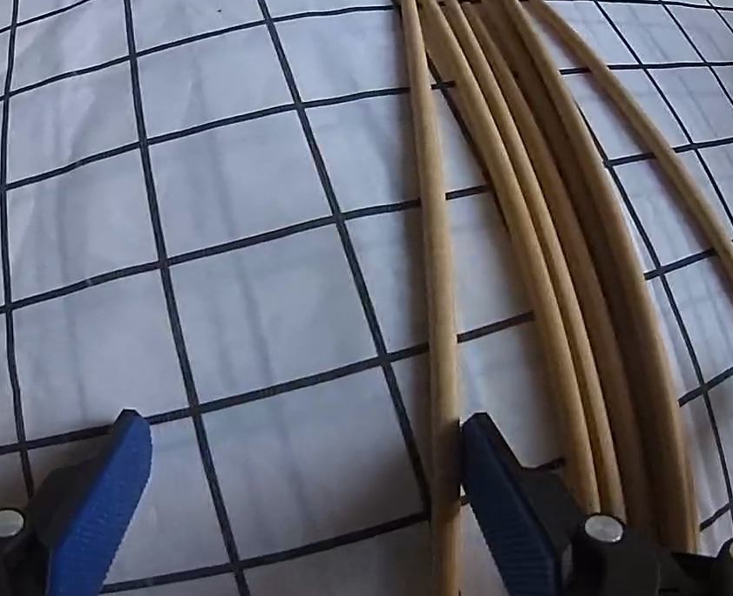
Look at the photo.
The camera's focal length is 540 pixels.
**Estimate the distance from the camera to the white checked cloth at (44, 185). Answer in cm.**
13.3

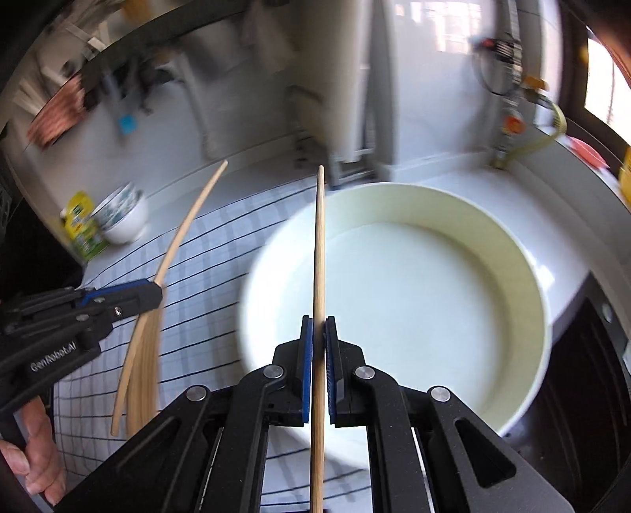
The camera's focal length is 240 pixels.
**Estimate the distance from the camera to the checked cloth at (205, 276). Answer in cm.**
33.6

